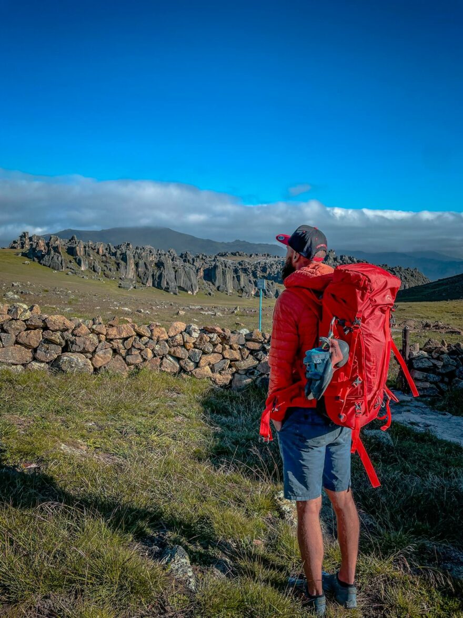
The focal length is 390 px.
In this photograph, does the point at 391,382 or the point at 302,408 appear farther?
the point at 391,382

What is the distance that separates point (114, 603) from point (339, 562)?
182cm

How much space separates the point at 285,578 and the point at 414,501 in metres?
1.96

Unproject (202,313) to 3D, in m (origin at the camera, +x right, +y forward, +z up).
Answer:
(-2.78, 37.75, -0.46)

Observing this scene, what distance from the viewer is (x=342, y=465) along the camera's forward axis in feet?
9.03

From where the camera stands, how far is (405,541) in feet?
11.5

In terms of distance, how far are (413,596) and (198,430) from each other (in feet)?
12.1

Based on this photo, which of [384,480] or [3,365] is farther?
[3,365]

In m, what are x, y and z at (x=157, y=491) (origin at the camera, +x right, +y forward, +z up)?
(-0.76, 4.01, -1.88)

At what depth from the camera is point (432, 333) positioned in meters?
26.0

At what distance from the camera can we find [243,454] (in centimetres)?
539

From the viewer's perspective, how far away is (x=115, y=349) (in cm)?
853

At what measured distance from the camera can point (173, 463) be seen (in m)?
4.64

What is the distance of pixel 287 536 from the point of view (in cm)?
350

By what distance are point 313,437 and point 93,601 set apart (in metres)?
1.81

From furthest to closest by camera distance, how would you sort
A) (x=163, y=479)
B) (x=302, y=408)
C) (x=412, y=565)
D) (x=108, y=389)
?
(x=108, y=389), (x=163, y=479), (x=412, y=565), (x=302, y=408)

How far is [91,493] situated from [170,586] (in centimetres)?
137

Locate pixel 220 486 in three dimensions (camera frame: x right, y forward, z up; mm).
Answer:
(-125, 4281, -1946)

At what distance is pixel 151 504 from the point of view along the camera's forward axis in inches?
148

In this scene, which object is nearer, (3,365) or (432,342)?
(3,365)

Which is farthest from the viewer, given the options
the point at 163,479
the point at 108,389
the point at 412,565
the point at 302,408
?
the point at 108,389

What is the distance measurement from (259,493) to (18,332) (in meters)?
6.12

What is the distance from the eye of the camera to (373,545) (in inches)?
137
